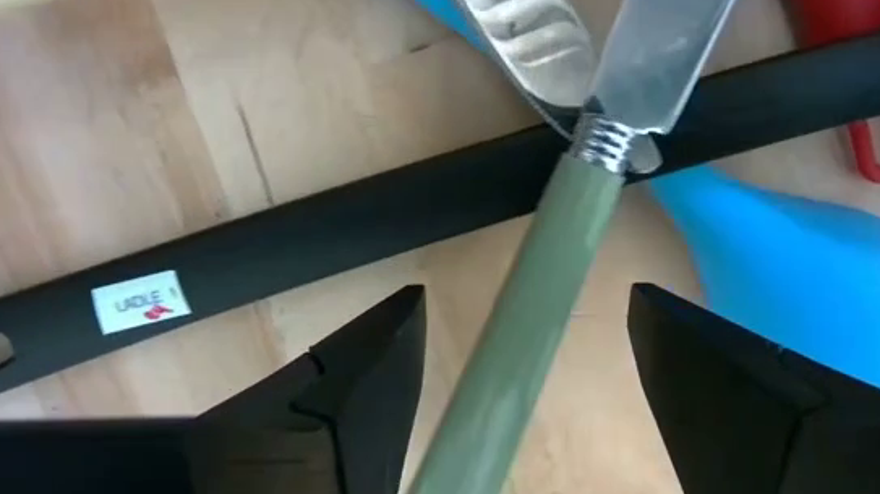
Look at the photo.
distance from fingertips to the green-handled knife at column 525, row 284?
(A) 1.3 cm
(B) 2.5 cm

A

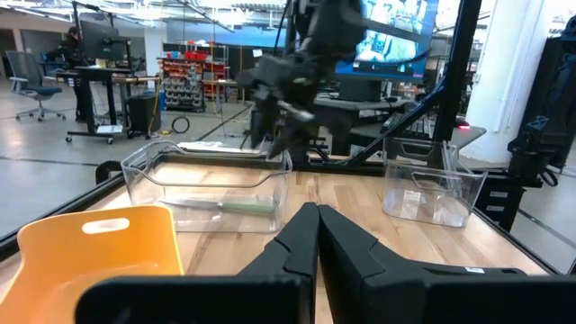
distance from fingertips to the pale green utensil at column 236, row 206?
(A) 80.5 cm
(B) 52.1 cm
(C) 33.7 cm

C

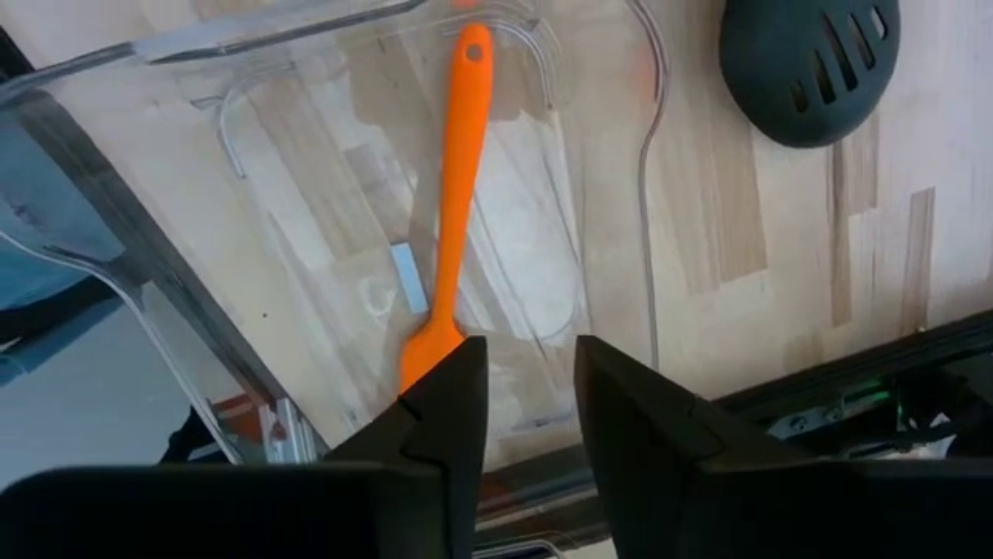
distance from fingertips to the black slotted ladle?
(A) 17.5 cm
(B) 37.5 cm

A

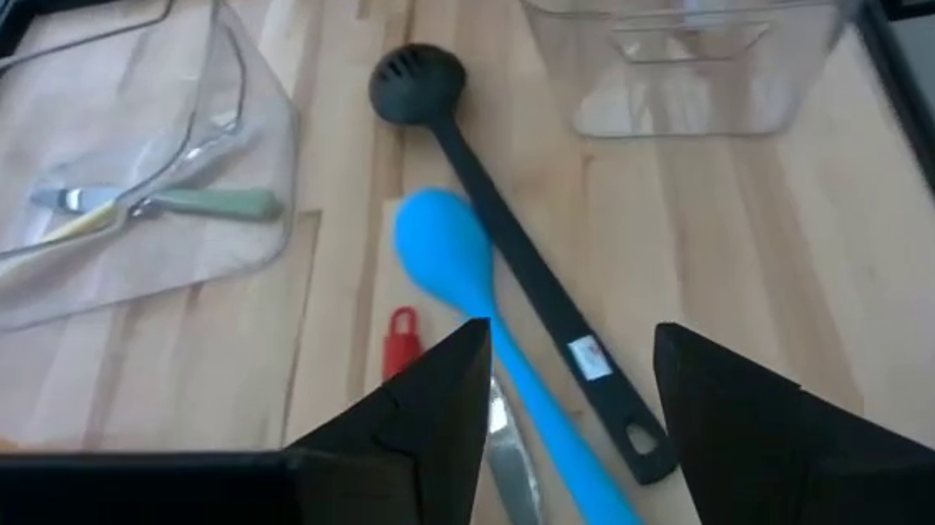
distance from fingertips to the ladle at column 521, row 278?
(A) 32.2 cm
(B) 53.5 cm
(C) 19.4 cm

C

